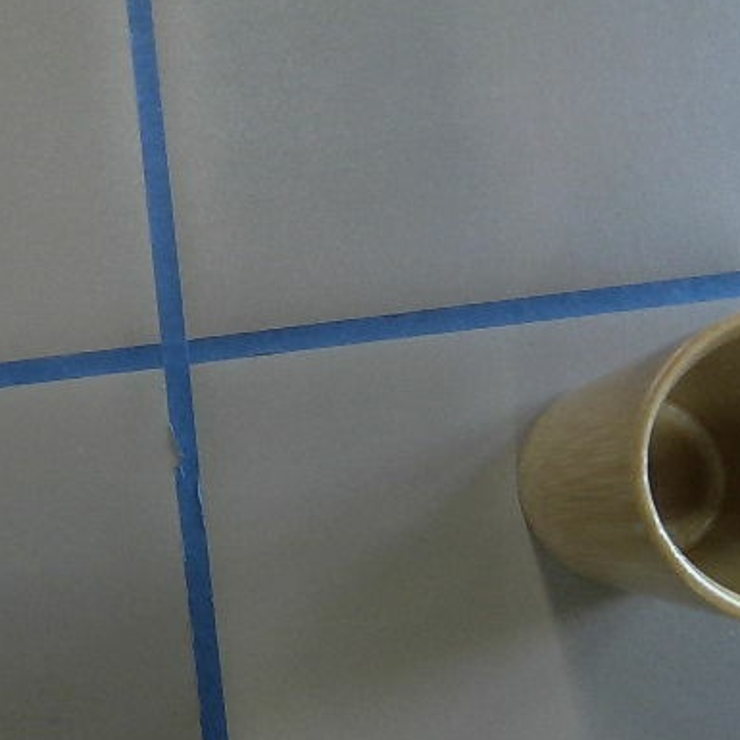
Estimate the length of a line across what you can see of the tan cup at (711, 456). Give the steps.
Physical size ≈ 7.1 cm
Opposite edges: (711, 325), (711, 608)
Size in pixels = 608 - 325 = 283 px
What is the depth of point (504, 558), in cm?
35.0
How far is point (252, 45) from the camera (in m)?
0.366
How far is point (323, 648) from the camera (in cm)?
35.0
